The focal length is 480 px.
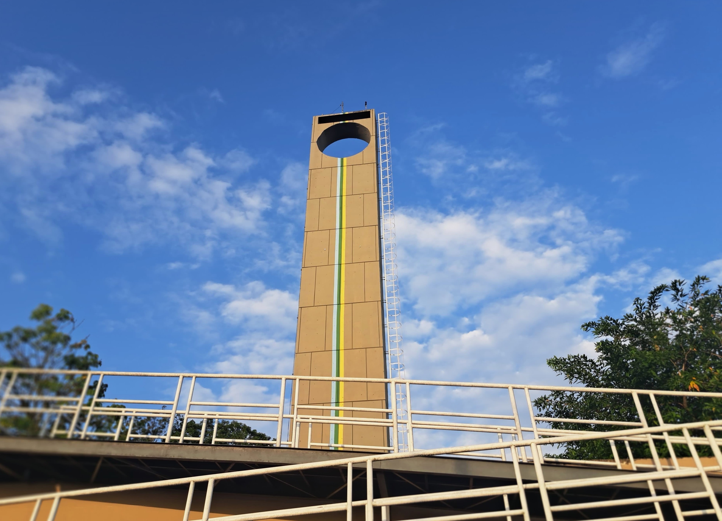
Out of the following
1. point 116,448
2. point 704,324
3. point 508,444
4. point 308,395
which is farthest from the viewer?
point 704,324

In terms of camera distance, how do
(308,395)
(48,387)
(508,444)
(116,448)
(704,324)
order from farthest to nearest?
(704,324) > (308,395) > (116,448) > (508,444) > (48,387)

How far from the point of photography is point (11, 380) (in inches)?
113

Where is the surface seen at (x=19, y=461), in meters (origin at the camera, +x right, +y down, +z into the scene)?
(-2.11, 1.24, 2.98)

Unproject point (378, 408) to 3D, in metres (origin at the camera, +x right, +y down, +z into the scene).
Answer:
(0.59, 4.96, 16.25)

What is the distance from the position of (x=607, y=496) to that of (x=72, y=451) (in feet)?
29.1

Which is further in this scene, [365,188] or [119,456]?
[365,188]

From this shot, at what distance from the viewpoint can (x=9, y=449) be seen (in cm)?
294

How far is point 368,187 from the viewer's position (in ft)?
71.7

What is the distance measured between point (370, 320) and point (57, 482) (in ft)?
49.9

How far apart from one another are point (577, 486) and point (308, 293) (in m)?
13.9

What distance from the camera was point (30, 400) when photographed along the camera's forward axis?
9.70 feet

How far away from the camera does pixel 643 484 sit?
8070 millimetres

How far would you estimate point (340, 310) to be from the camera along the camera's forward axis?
1859 centimetres

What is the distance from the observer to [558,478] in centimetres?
800

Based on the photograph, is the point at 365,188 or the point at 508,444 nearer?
the point at 508,444

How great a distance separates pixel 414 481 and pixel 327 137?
19027 millimetres

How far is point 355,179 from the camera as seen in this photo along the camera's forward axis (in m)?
22.3

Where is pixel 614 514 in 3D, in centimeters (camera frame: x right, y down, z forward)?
(473, 474, 902)

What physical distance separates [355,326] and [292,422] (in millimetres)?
6989

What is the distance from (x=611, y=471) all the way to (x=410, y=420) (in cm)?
336

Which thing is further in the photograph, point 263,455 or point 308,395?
point 308,395

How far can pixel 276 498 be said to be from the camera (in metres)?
9.15
